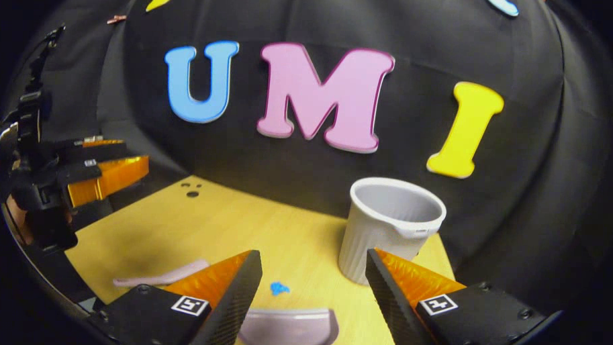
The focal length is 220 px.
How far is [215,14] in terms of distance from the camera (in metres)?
0.452

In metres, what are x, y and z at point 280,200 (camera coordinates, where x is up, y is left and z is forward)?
(-0.112, 0.092, 0.742)

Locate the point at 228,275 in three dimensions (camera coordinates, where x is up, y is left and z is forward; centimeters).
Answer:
(-7.0, 4.6, 10.8)

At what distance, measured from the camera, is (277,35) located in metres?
0.451

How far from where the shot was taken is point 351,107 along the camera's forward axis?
49.7cm

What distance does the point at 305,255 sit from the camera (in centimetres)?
54.3

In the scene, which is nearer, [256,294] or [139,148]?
[256,294]

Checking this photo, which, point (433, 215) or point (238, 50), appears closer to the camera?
point (433, 215)

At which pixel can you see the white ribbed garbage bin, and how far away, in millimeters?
(394, 235), 343 millimeters

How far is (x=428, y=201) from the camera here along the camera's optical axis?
448 mm

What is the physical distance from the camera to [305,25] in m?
0.418

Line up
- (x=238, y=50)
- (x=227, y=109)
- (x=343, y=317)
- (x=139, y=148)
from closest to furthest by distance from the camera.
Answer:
1. (x=343, y=317)
2. (x=238, y=50)
3. (x=227, y=109)
4. (x=139, y=148)

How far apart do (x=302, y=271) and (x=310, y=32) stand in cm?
67.6

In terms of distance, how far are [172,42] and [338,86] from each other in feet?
2.059

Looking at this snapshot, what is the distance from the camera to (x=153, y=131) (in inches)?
30.41

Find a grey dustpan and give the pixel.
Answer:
[289, 332]

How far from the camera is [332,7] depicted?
14.66 inches

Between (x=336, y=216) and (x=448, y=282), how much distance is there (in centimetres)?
63.6

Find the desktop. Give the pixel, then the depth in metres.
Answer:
(186, 227), 0.568 metres

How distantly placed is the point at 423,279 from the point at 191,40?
0.811 meters
